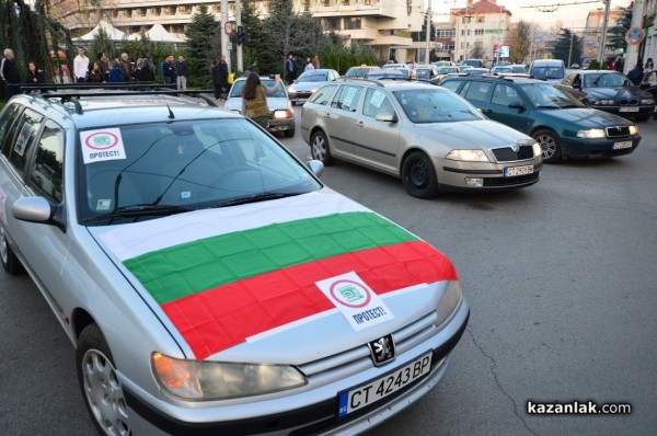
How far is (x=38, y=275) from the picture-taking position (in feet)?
11.0

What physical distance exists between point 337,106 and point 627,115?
9.96 metres

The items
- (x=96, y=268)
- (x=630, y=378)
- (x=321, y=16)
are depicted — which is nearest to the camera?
(x=96, y=268)

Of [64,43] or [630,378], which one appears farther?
[64,43]

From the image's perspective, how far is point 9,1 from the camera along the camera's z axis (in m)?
16.1

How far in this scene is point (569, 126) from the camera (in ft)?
31.5

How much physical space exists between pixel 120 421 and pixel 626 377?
118 inches

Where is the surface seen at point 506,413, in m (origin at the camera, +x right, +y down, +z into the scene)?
(1.01, 1.11, 2.93)

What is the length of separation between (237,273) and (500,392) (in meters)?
1.81

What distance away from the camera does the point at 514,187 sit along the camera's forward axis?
23.5 ft

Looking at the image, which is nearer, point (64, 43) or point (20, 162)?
point (20, 162)

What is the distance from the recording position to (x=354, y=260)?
8.71 feet

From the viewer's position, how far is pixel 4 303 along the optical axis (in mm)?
4121

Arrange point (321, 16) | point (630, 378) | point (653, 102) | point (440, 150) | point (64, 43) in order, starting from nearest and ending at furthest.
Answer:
point (630, 378) < point (440, 150) < point (653, 102) < point (64, 43) < point (321, 16)

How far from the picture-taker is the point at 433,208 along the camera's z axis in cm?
705

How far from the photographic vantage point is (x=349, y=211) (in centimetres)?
332

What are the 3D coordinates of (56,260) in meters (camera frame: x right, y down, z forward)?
(-1.55, 0.24, 2.93)

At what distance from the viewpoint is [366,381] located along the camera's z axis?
219cm

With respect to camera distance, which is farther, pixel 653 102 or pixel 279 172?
pixel 653 102

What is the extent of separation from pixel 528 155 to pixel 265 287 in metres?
5.92

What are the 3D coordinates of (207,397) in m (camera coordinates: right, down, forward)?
(-0.47, 0.70, 2.01)

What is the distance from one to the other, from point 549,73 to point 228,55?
15007mm

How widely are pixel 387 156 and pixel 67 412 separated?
600 centimetres
